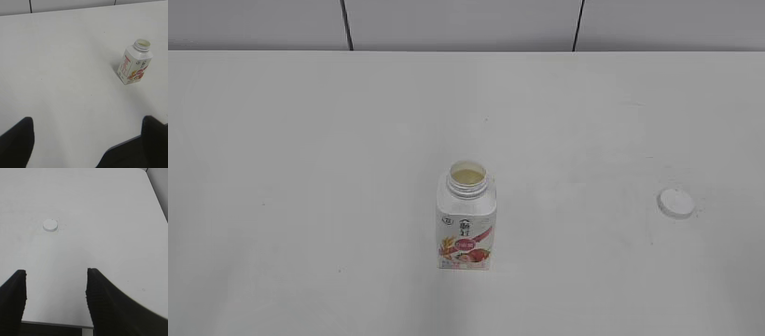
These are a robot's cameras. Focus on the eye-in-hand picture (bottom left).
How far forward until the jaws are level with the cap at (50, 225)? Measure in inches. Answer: 13.0 inches forward.
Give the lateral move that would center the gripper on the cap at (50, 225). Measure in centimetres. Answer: About 1.2 centimetres to the left, I think.
